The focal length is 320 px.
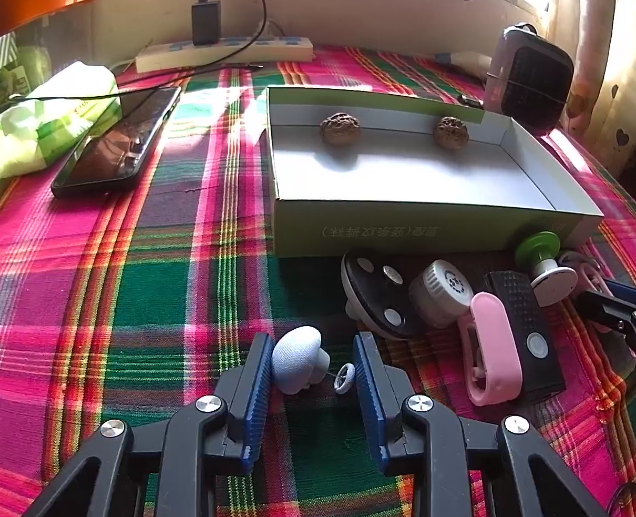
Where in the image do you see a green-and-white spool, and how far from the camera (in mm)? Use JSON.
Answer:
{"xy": [544, 262], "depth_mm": 148}

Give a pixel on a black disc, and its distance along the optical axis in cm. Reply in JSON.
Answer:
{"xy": [379, 294], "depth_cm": 12.7}

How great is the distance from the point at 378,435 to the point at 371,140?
224 mm

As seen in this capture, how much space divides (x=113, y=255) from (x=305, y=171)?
5.09 inches

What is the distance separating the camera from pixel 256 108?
268 millimetres

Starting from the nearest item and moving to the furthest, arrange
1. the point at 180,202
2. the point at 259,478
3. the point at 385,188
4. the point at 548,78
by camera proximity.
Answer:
the point at 259,478 < the point at 180,202 < the point at 385,188 < the point at 548,78

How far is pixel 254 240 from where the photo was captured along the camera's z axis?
0.165 meters

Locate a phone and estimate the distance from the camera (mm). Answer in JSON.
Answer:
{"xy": [119, 144], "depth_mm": 210}

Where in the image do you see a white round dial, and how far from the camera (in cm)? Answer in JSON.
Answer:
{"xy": [442, 291], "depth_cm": 12.6}

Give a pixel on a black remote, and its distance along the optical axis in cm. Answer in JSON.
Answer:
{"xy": [526, 328], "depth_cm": 11.9}

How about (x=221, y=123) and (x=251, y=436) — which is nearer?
(x=251, y=436)

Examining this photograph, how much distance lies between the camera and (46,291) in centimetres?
12.7

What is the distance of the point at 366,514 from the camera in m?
0.088

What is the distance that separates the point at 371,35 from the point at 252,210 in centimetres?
50.9

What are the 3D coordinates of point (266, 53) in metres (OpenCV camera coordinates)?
(-0.069, -0.279, 0.374)

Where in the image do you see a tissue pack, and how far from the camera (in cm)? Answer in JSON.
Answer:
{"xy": [55, 118], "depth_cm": 18.3}

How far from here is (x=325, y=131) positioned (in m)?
0.218

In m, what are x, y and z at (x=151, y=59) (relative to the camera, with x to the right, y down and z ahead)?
(-0.230, -0.277, 0.344)

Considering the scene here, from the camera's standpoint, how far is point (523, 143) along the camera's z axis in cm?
25.2

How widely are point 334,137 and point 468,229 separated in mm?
115

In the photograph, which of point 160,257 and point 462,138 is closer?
point 160,257

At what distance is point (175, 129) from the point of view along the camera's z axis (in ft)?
0.777

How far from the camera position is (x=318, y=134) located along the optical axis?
24.1 cm
